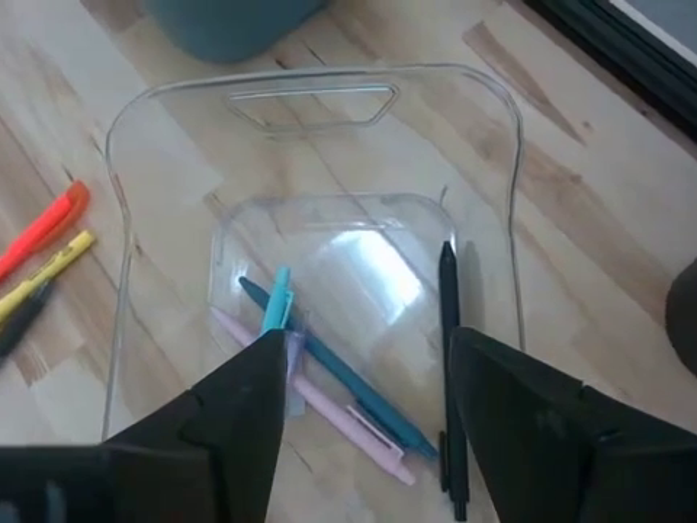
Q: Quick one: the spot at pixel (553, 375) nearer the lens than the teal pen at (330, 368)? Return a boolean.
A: true
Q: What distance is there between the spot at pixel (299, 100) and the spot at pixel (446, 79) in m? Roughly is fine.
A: 0.10 meters
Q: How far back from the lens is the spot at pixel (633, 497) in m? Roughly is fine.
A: 0.05 meters
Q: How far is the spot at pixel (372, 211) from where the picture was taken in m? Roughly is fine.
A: 0.29 meters
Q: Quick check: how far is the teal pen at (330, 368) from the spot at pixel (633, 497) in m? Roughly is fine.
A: 0.22 meters
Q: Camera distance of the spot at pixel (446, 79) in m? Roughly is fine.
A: 0.31 meters
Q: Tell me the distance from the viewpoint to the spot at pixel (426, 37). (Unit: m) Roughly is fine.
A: 0.32 meters
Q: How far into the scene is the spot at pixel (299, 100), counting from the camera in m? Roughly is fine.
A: 0.31 meters
